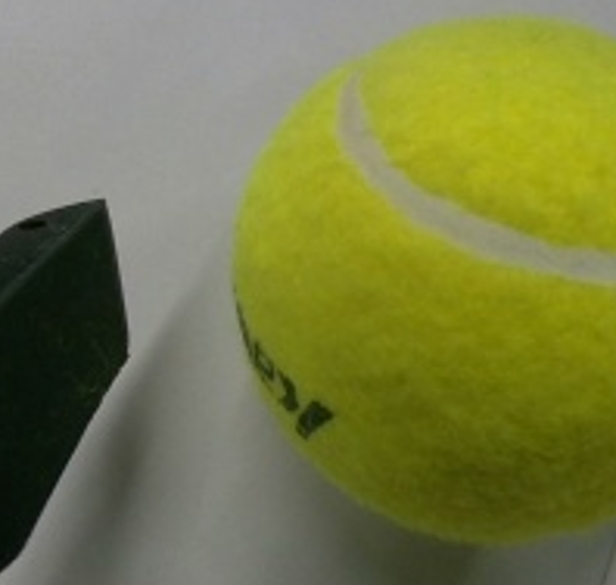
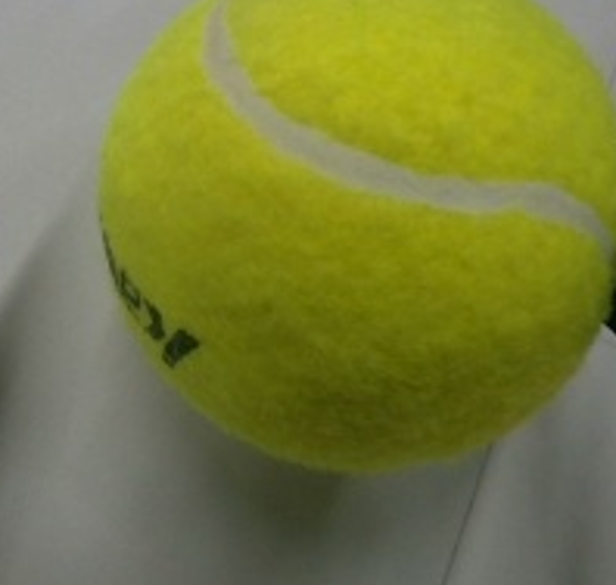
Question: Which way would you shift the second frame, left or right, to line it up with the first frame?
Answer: right

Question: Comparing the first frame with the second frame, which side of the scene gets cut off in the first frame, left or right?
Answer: right

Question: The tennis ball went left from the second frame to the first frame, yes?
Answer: no

